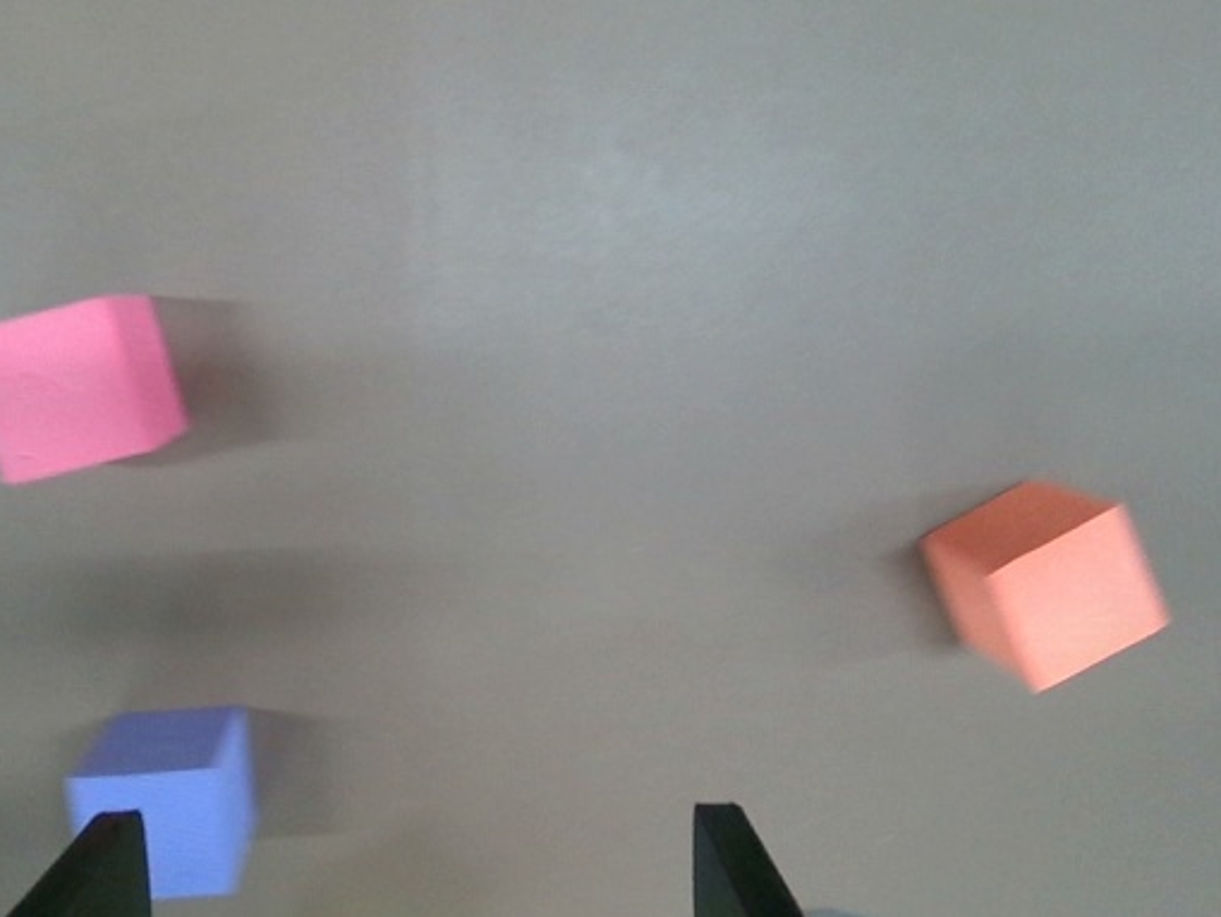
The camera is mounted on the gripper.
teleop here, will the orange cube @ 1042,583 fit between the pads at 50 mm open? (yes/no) No.
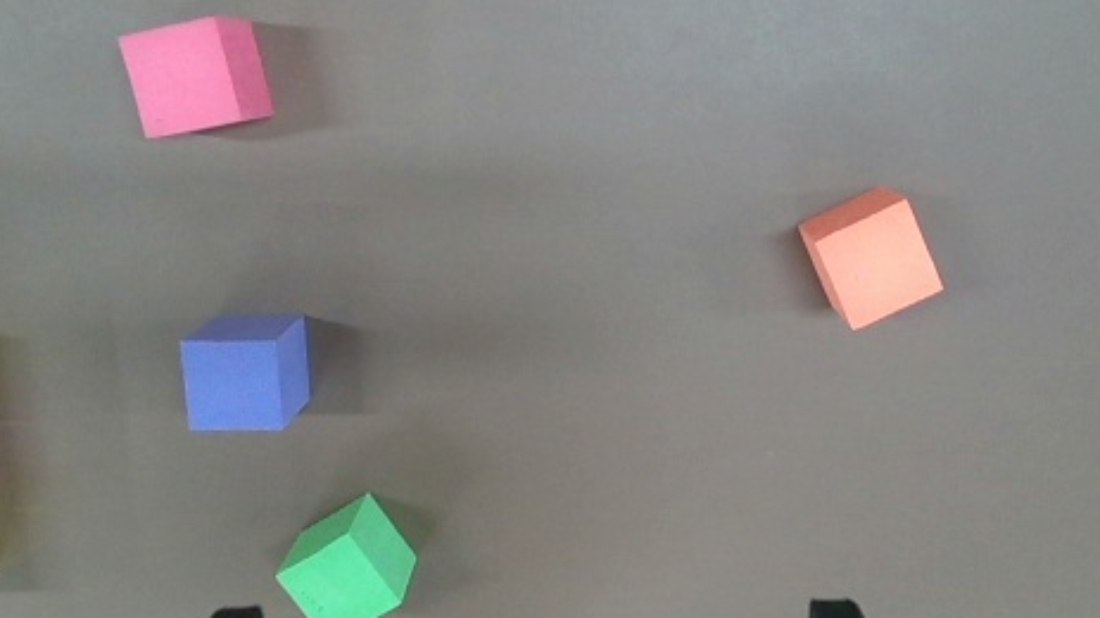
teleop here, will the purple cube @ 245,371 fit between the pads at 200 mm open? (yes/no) Yes.
